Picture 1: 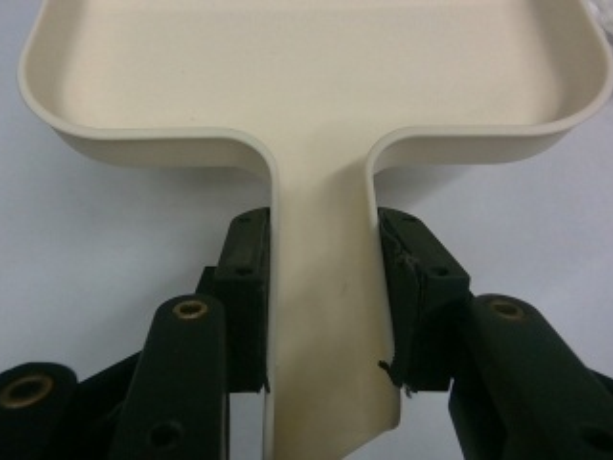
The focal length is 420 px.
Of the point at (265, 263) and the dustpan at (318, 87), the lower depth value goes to the point at (265, 263).
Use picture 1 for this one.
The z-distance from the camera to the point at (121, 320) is 170 mm.
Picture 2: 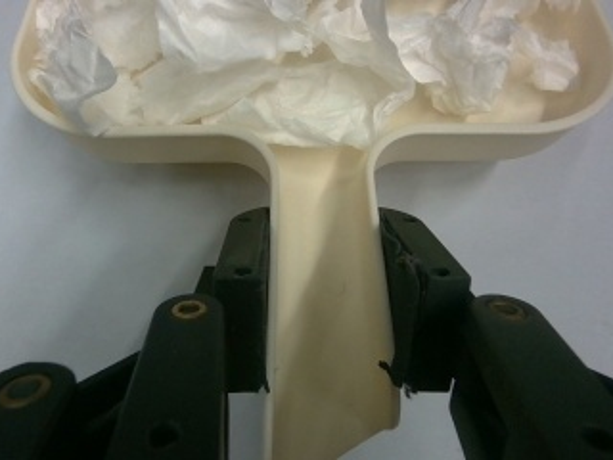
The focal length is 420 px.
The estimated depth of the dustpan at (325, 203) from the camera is 106 mm.
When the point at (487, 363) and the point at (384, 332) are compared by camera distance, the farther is the point at (384, 332).
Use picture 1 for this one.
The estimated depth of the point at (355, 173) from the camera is 121 mm.
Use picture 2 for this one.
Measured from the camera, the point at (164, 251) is 136 mm away.
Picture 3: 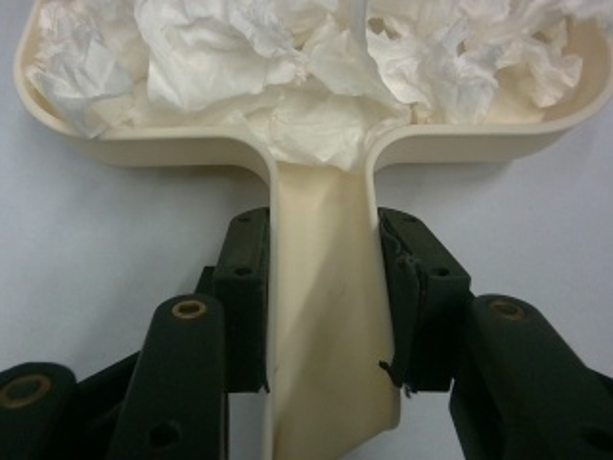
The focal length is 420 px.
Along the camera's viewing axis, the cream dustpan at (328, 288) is 96 mm out.
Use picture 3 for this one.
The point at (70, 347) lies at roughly 120 mm from the camera.
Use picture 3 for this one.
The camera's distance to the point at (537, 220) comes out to 142 mm.
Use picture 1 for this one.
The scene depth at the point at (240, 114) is 135 mm.
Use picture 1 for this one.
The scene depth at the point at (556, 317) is 174 mm.
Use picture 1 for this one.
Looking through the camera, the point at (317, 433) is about 90 mm away.
